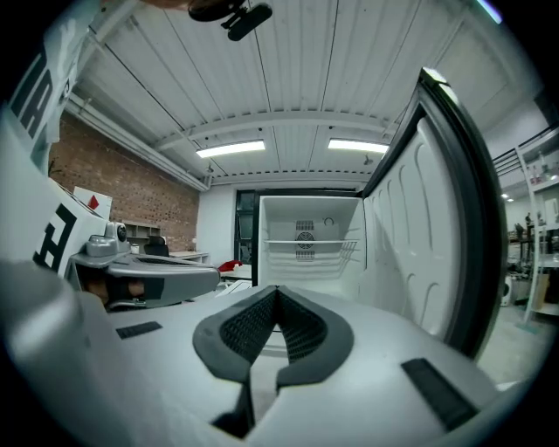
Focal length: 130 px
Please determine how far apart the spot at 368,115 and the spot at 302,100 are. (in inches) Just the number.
41.9
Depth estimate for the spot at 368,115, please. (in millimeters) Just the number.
1463
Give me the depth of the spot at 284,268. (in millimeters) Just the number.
620
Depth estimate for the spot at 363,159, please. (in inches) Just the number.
102.8
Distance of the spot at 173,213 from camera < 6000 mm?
yes
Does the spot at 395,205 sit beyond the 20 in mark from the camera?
no
